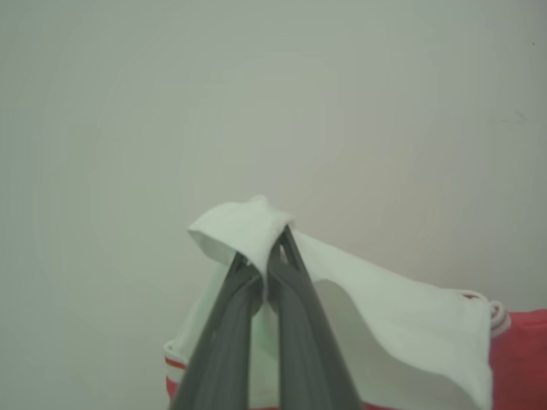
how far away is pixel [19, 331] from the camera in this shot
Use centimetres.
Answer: about 22.9 cm
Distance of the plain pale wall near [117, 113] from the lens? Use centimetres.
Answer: about 26.8 cm
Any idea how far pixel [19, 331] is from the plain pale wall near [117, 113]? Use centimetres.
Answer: about 21.4 cm
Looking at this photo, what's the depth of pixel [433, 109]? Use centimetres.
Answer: about 44.0 cm
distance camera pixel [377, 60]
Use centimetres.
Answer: about 40.5 cm
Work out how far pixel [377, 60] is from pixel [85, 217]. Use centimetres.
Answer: about 40.5 cm
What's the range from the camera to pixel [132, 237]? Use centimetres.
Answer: about 26.4 cm
